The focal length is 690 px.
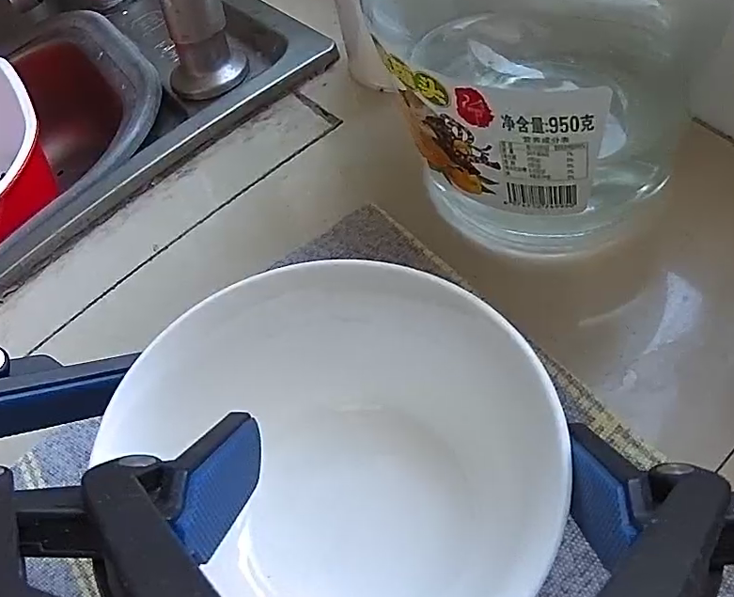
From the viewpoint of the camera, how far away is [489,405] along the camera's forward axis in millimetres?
163

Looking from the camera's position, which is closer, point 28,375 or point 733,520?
point 733,520

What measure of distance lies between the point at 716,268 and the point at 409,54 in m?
0.126

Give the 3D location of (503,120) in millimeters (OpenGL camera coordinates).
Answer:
(36, 47, -180)

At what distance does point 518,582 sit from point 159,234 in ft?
0.670

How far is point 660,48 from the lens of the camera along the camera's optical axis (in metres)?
0.161

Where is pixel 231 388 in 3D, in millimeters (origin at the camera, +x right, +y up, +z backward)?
(-36, -24, -185)

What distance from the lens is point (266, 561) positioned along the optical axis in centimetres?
17.9

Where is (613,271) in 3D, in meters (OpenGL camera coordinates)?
(0.082, 0.009, -0.223)

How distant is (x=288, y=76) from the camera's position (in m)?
0.307

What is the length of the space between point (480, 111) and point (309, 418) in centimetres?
9.7

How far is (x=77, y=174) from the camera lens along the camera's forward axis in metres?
0.331

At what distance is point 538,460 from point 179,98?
0.891ft

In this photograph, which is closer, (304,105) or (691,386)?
(691,386)

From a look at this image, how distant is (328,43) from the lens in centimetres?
31.7

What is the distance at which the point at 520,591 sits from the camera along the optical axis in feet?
0.394

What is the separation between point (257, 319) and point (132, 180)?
13.9cm

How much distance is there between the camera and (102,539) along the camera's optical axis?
0.074m

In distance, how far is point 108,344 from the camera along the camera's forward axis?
0.807 ft

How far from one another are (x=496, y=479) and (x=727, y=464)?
0.074 m

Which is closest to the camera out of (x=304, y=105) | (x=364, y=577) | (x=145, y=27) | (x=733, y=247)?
(x=364, y=577)

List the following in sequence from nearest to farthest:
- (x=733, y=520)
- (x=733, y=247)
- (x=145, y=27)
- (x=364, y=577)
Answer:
1. (x=733, y=520)
2. (x=364, y=577)
3. (x=733, y=247)
4. (x=145, y=27)

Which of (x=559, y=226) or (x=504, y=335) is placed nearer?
(x=504, y=335)
